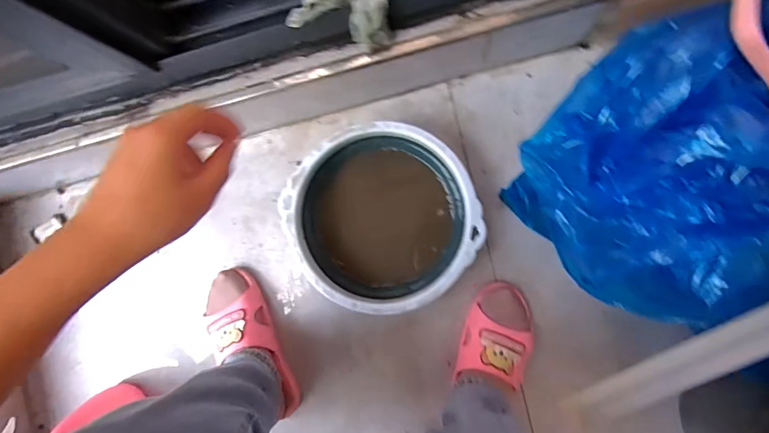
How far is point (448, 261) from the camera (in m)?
0.498
